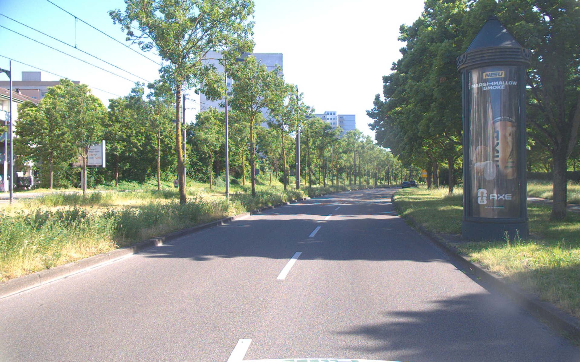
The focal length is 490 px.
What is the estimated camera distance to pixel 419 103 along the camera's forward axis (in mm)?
16042

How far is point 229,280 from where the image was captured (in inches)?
296

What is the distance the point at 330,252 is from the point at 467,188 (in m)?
3.90

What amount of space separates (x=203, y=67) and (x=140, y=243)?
9.04 m

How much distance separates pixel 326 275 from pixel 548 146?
11.5 metres

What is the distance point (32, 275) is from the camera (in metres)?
6.89

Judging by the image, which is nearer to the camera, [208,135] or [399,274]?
[399,274]

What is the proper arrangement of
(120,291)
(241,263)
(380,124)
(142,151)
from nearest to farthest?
(120,291), (241,263), (380,124), (142,151)

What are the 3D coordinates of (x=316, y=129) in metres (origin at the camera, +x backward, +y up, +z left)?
(-45.07, 4.26, -2.01)

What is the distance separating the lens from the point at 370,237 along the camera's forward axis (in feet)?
44.2

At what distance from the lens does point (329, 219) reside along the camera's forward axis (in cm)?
1907

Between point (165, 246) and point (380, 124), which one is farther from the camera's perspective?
point (380, 124)

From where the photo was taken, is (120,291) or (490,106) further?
(490,106)

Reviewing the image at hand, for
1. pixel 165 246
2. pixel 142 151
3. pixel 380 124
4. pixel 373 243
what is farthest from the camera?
pixel 142 151

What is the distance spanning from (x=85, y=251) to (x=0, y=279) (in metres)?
2.26

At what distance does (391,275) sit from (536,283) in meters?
2.32

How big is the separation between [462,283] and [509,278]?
68 centimetres

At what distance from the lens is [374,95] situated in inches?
1886

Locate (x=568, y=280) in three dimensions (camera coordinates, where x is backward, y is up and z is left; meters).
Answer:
(-6.54, -1.31, -3.68)

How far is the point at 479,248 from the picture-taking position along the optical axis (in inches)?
390

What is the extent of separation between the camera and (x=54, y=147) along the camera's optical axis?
1924 inches

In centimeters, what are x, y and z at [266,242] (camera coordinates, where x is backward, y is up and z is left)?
(-1192, -151, 68)

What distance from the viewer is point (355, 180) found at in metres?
79.3
